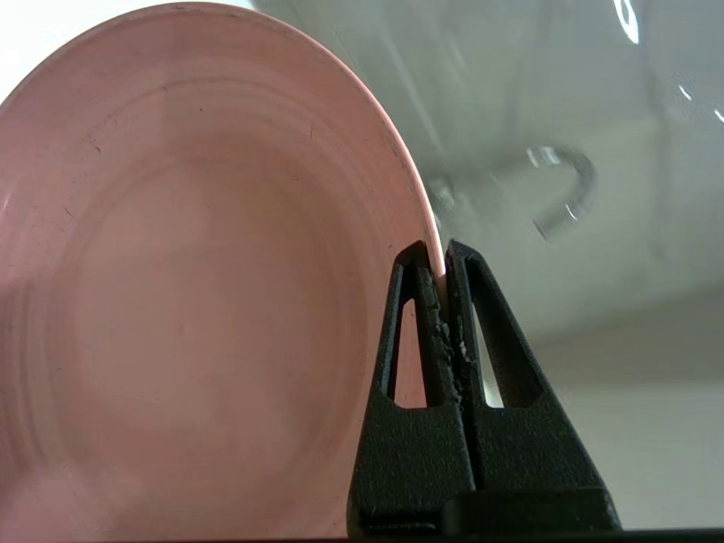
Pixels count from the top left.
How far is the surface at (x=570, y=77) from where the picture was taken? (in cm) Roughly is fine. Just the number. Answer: 72
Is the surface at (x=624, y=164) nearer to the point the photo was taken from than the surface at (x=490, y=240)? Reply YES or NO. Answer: YES
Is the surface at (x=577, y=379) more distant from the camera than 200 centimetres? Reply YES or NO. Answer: NO
